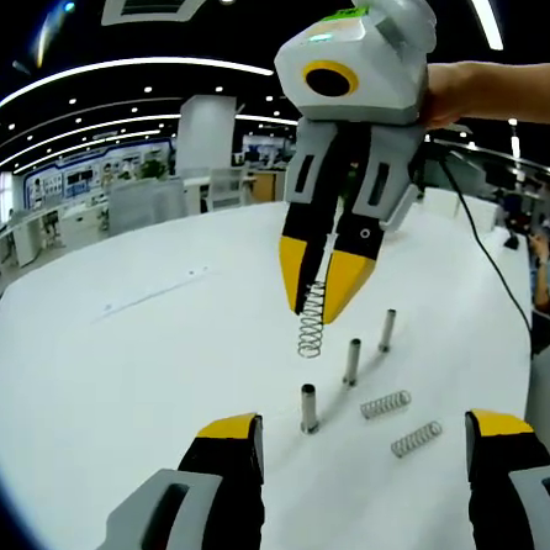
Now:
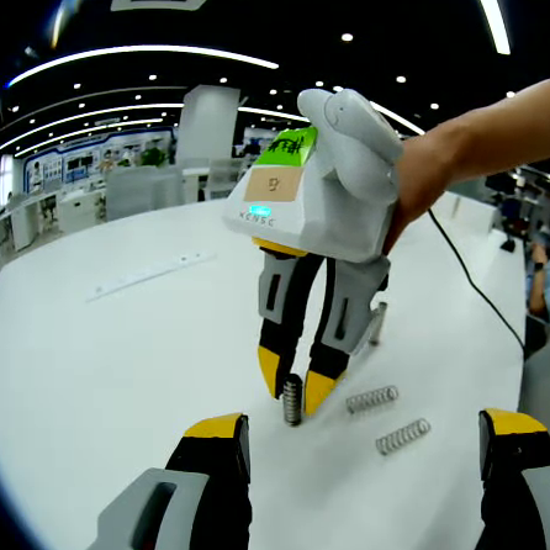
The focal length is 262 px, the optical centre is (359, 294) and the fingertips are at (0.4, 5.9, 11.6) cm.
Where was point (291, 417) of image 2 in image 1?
[307, 424]
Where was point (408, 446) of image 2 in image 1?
[422, 448]
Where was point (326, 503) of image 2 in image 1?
[343, 507]
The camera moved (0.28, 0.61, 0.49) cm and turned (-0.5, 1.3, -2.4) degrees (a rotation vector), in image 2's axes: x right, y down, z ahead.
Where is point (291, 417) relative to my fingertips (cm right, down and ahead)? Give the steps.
In image 1: (307, 424)
Lens distortion: too large to triangulate
Depth ≈ 20.5 cm
Right of the camera ≈ -5.9 cm
Down from the camera ≈ 10.8 cm
Offset = (right, down, depth) - fingertips = (-5.9, 10.8, 20.5) - (0.4, 5.9, 11.6) = (-6.3, 4.9, 8.9) cm
Would closing now pinch that exact spot? no
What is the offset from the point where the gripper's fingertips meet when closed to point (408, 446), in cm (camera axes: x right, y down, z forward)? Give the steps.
In image 1: (422, 448)
Lens distortion: too large to triangulate
Depth ≈ 21.0 cm
Right of the camera ≈ 4.5 cm
Down from the camera ≈ 14.1 cm
Offset = (right, down, depth) - fingertips = (4.5, 14.1, 21.0) - (0.4, 5.9, 11.6) = (4.1, 8.2, 9.4) cm
Would closing now pinch that exact spot? no
